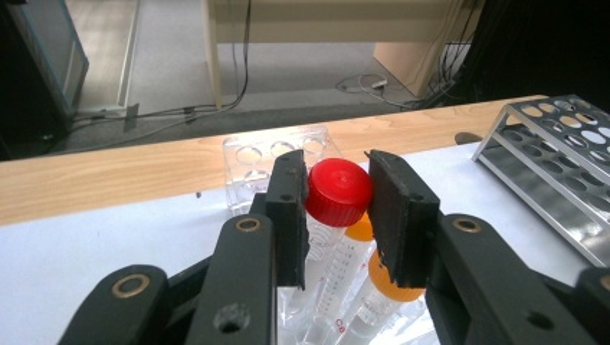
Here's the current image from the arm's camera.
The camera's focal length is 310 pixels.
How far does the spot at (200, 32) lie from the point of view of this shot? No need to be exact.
88 in
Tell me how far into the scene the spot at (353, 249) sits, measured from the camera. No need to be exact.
4 in
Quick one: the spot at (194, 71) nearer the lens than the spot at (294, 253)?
no
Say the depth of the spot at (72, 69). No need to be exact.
53 in
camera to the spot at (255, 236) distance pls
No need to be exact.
3 in
